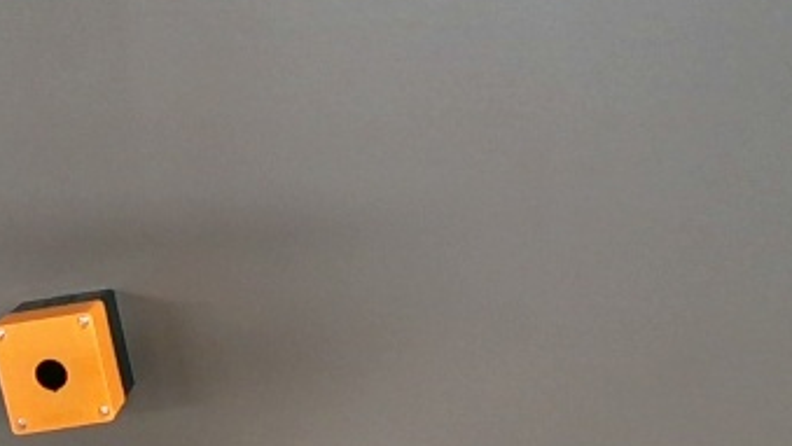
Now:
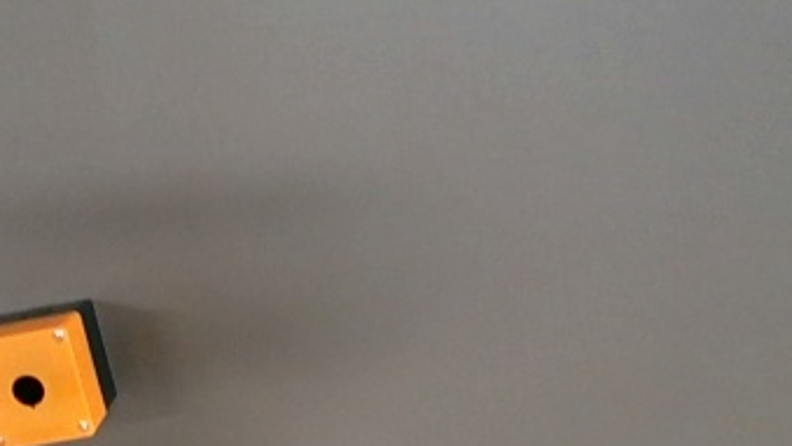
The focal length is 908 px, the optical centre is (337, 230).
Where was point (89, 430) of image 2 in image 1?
[109, 416]
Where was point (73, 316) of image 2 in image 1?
[96, 304]
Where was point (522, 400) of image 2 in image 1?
[530, 400]
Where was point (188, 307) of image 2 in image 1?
[207, 299]
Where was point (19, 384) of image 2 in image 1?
[43, 368]
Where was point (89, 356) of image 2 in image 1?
[111, 344]
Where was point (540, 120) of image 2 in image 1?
[555, 126]
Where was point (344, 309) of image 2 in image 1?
[360, 305]
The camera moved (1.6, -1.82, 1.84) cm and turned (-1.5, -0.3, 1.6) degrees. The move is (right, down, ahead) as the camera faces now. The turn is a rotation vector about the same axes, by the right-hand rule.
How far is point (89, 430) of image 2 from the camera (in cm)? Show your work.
Match in image 1: (109, 416)
Lens distortion: small
Without the rotation = (109, 416) rotated by (1.5, 0.3, -1.6) degrees = (120, 397)
Shift in y = 397 - 430 = -33 px
Pixels from centre = 397 - 230 = 167 px
Depth = (focal length * move down - pixels from centre * move ahead) / shift = (908 * (-1.82) - 167 * 1.84) / (-33) = (-1652.56 - 307.28) / (-33) = -1959.84 / (-33) = 59.4 cm
